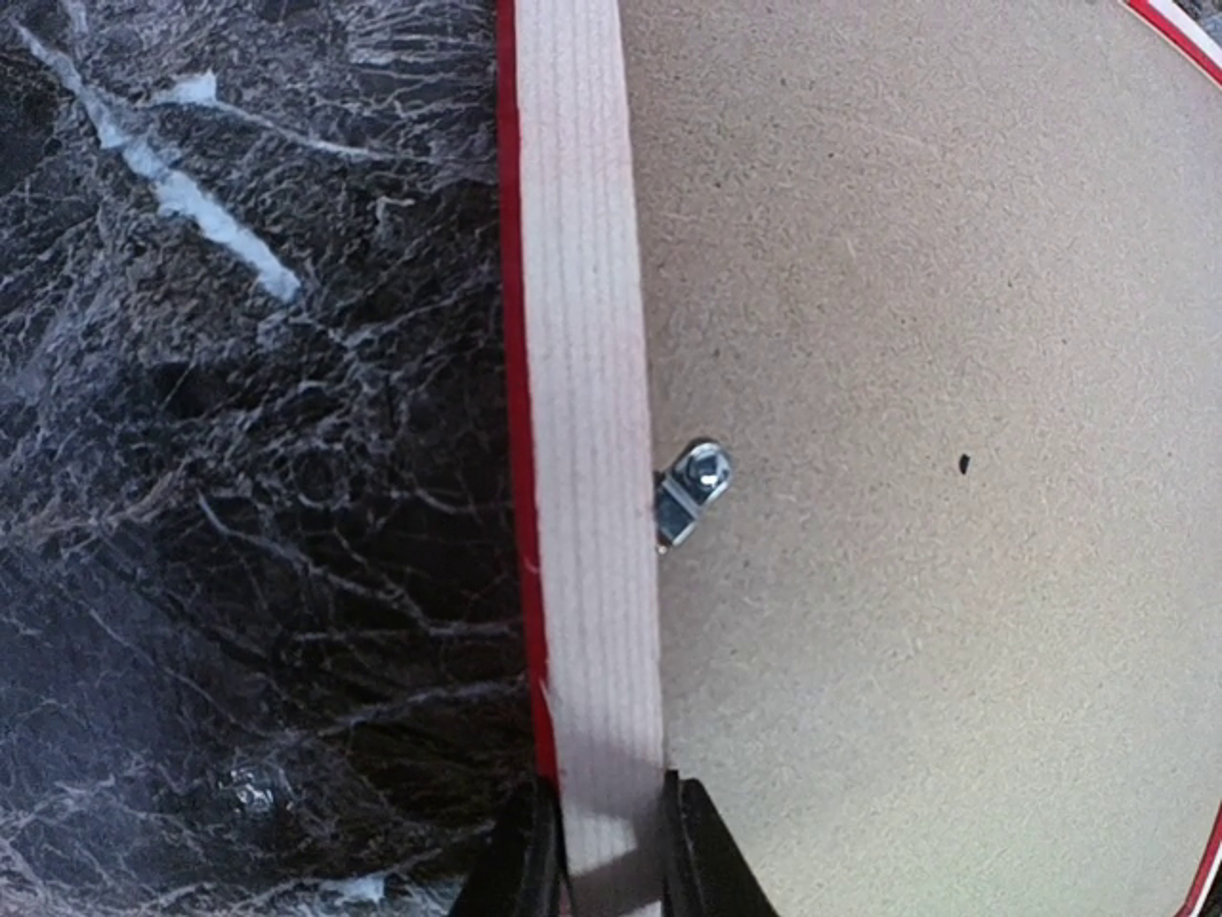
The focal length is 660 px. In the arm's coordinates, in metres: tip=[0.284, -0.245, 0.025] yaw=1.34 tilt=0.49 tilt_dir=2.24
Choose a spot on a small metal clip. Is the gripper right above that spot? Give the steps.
Small metal clip: pixel (697, 476)
Spot straight below the gripper: (609, 808)
Offset right in the picture: about 0.014 m
Offset up in the picture: about 0.051 m
Picture right, in the arm's axes = (cos(yaw), sin(yaw)) = (cos(1.34), sin(1.34)) = (0.229, 0.973)
Picture up, in the arm's axes = (-sin(yaw), cos(yaw)) = (-0.973, 0.229)
Move = offset right * picture right + offset up * picture up = 0.014 * (0.229, 0.973) + 0.051 * (-0.973, 0.229) = (-0.046, 0.025) m
Target = tip + move = (0.284, -0.245) + (-0.046, 0.025) = (0.238, -0.220) m
Length of the move = sqrt((-0.046)^2 + 0.025^2) = 0.052 m
Lined up (within 0.02 m)? 0.052 >= 0.02, so no
